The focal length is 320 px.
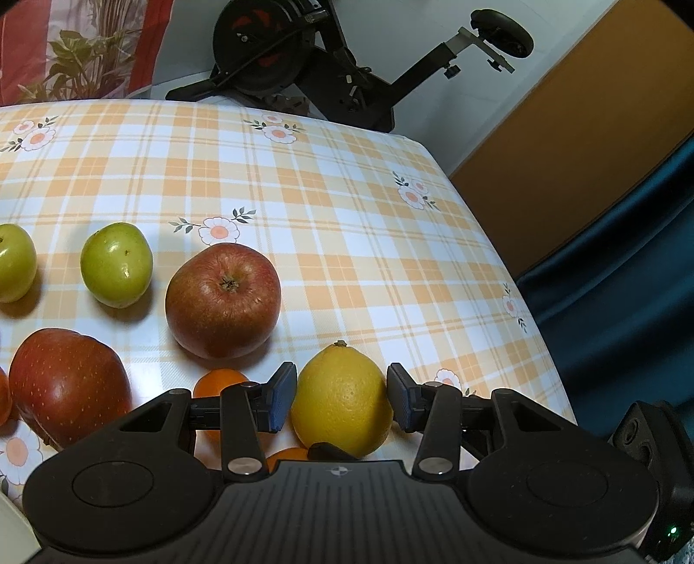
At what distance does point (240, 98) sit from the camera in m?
1.14

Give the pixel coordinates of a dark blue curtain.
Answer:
[629,304]

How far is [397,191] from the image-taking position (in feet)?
1.20

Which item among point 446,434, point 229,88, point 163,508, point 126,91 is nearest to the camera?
point 163,508

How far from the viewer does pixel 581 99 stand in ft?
1.43

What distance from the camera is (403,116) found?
1175 mm

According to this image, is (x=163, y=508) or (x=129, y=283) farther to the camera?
(x=129, y=283)

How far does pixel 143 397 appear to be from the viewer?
151mm

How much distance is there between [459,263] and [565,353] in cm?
35.7

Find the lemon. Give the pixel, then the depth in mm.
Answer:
(342, 401), 141 mm

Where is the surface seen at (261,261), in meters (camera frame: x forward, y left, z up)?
(0.164, 0.040, 0.017)

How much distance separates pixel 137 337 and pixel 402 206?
0.30 m

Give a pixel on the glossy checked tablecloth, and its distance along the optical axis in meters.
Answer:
[347, 208], 0.306 meters

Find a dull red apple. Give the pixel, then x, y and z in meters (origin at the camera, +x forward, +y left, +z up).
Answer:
(224, 300), at (0.148, 0.055, -0.003)

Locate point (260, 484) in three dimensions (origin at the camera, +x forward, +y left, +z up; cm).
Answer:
(5.4, 1.6, -3.7)

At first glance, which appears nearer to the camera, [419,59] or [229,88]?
[419,59]

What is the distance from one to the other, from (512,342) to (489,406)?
0.28 m

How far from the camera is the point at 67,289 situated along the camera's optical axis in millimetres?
152

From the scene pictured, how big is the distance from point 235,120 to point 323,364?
0.29m

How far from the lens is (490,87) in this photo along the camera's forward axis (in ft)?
3.06

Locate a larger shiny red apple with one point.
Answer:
(65,386)

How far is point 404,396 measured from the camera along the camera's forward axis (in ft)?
0.38
